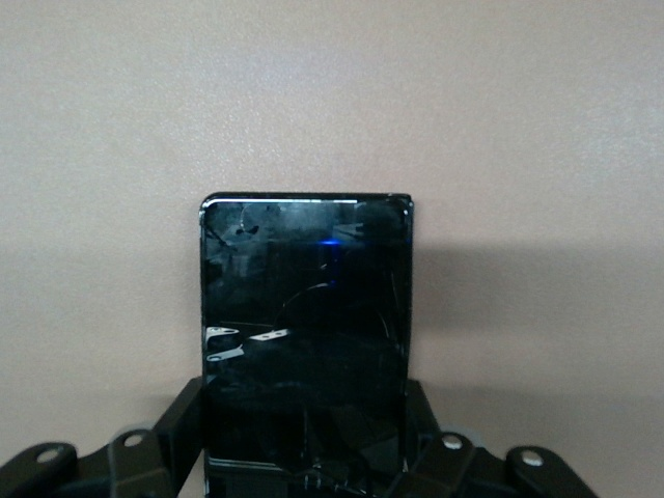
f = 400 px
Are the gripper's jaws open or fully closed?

Partly open, around an object

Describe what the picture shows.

A shiny black phone-like object with reflections on its surface stands between two black gripper jaws in front of a plain beige background.

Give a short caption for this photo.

Glossy black phone between gripper jaws

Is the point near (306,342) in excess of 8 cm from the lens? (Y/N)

Y.

